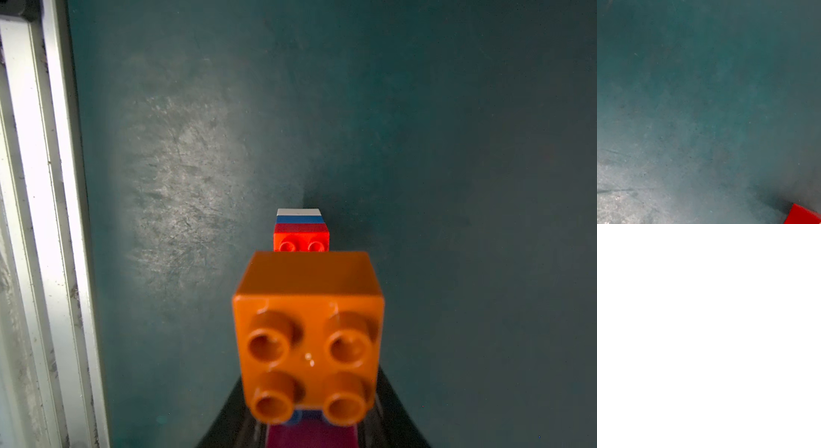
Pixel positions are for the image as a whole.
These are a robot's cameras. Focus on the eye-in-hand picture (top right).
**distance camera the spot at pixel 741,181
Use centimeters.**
Close to 23.0 cm.

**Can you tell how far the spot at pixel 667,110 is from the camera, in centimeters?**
It's 19.3 cm away.

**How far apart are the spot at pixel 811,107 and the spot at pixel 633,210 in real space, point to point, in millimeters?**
I get 155 mm.

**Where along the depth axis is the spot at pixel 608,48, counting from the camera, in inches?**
Its depth is about 6.6 in.

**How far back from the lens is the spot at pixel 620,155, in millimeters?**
Maybe 181 mm.

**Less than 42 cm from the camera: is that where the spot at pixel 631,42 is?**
Yes.

